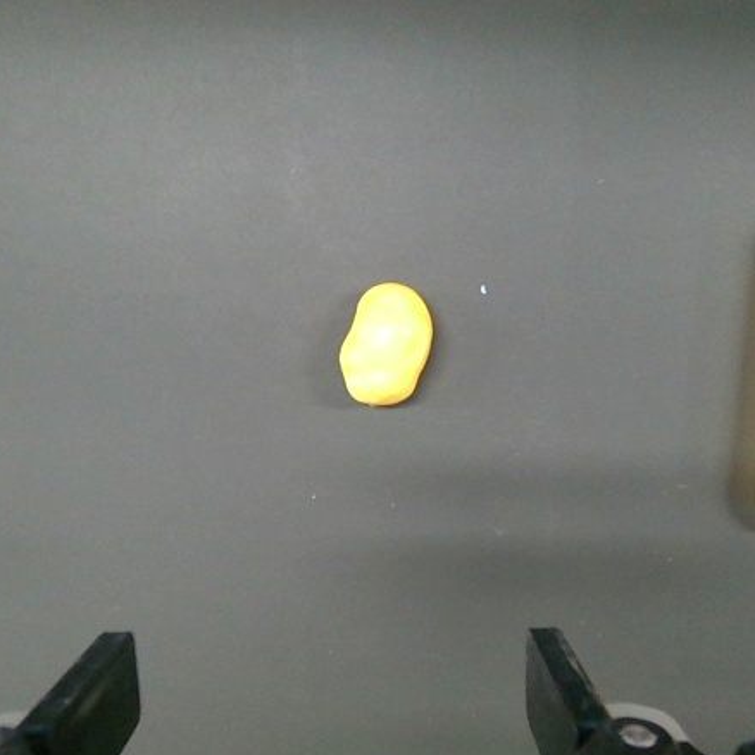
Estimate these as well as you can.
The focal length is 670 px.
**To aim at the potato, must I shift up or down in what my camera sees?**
up

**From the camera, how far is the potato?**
49.6 cm

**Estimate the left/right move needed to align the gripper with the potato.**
right 1.9 cm

